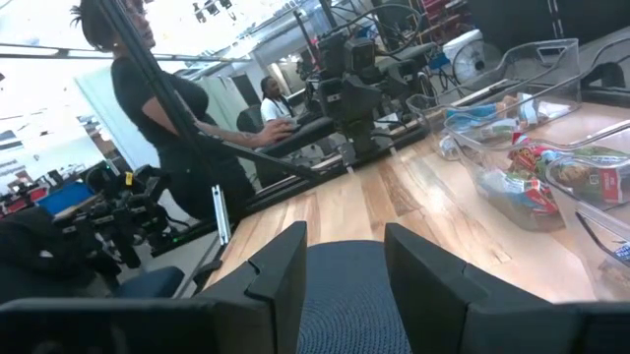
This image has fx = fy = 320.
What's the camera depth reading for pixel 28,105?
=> 3.116 m
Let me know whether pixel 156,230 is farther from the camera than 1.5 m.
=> no
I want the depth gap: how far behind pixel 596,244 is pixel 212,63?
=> 3.625 m
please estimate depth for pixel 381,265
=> 0.395 m
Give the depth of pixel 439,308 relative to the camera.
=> 0.069 m
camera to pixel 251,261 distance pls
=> 0.076 m
